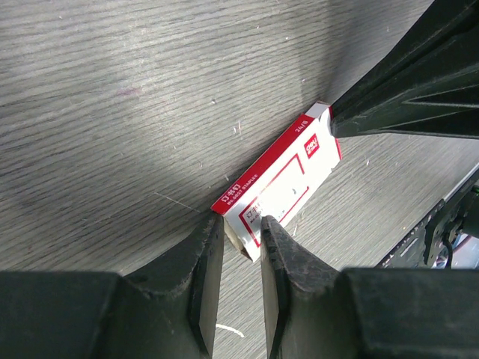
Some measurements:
Taking its longest dimension, the red-and-white box measures about 3.0 inches.
The camera sees the red-and-white box at a depth of 6.0 inches.
